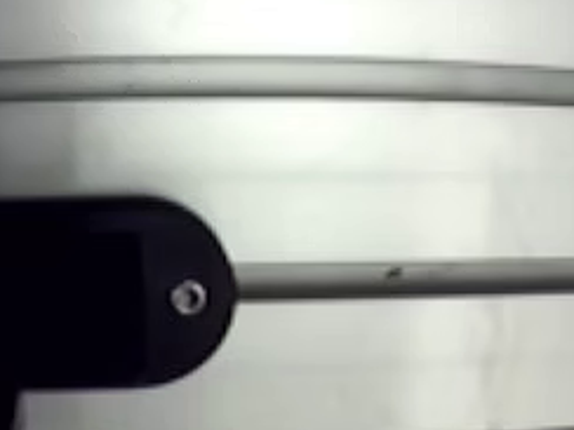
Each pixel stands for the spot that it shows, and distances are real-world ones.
distance from the spot at <382, 142> to the spot at <111, 22> is roughly 0.071 m
The z-distance from the camera to the spot at <234, 391> is 0.226 m.
The distance from the camera to the spot at <379, 106> is 0.218 m.
